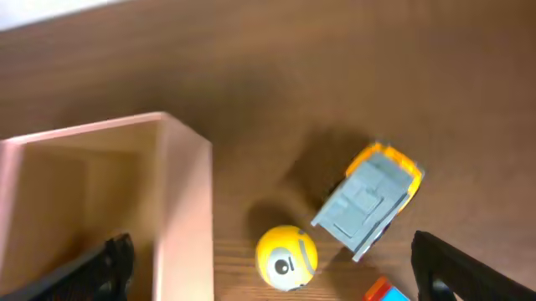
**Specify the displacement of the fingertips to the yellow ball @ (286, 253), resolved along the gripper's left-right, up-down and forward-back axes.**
right 1.7cm, down 10.6cm and forward 10.2cm

